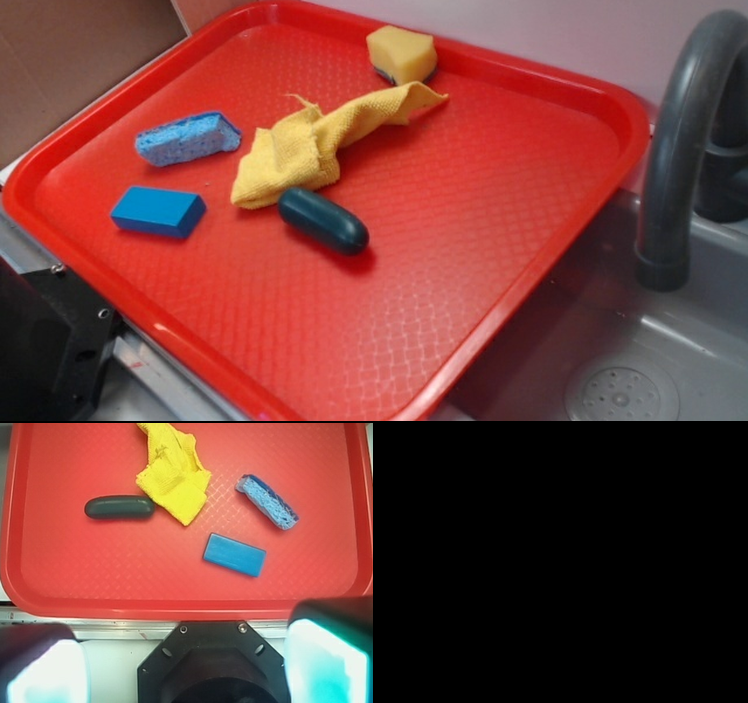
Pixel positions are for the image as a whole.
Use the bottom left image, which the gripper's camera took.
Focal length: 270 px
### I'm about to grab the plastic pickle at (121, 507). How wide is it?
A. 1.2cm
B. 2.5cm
B

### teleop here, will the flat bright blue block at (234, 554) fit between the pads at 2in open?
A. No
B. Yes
B

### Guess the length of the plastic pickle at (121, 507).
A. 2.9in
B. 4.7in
A

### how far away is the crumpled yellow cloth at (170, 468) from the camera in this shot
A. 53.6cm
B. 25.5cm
B

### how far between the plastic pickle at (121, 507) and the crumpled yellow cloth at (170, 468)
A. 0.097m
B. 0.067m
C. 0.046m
B

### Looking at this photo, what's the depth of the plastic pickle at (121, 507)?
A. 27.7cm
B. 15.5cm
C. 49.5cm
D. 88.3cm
A

